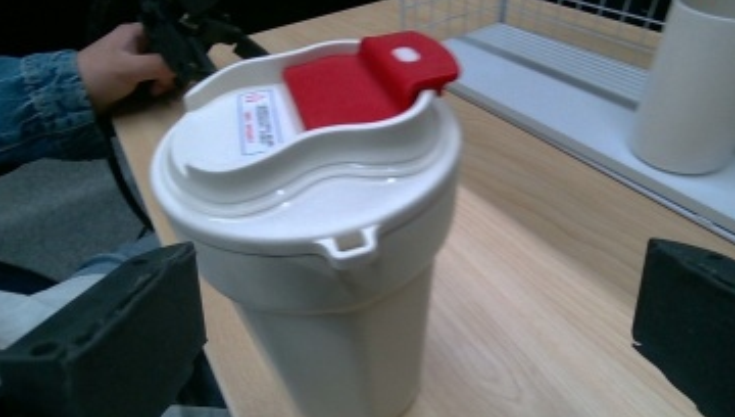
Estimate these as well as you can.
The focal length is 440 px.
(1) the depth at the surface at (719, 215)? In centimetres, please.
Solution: About 27.3 centimetres
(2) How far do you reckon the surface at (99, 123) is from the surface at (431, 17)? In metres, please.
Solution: About 0.442 metres
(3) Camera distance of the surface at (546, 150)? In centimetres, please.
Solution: About 36.5 centimetres
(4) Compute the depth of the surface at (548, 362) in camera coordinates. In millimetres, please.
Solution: About 222 millimetres
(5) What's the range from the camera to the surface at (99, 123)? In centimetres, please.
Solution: About 44.8 centimetres
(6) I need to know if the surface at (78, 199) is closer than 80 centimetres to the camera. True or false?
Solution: False
